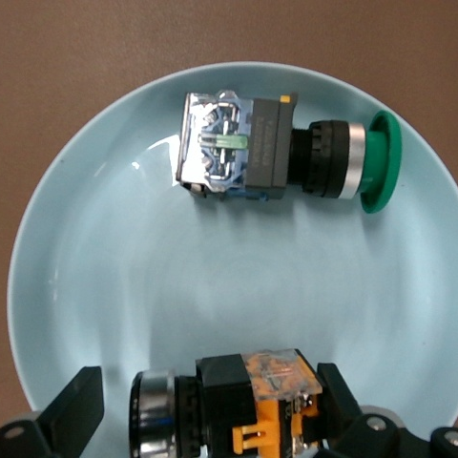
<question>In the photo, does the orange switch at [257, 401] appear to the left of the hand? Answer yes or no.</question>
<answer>no</answer>
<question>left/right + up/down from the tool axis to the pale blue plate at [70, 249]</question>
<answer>left: 0.059 metres, up: 0.056 metres</answer>
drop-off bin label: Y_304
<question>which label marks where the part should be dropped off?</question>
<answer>The part should go to the bin labelled Y_304.</answer>
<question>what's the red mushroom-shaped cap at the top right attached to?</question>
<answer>The cap is green, not red; it's on a push-button switch</answer>
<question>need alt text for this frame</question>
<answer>Two industrial push-button switches on a pale blue plate, with black gripper fingers at the bottom edge.</answer>
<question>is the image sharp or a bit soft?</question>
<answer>A bit soft and grainy</answer>
